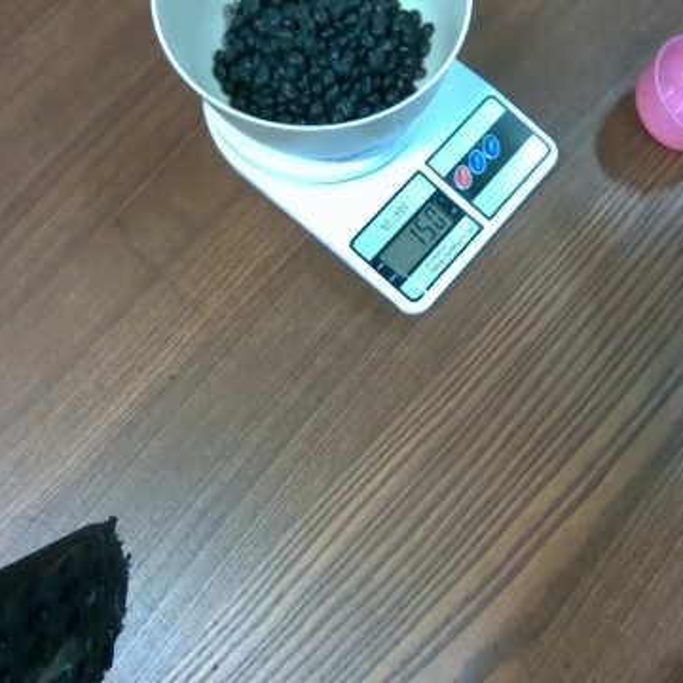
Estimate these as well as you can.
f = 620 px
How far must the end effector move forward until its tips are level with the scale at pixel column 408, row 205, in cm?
Roughly 31.2 cm.
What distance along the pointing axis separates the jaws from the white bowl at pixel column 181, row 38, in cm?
Roughly 29.4 cm.
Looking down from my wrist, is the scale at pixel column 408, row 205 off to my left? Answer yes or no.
Yes.
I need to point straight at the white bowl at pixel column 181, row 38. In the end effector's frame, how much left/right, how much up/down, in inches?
5.1 in left, 2.9 in up.
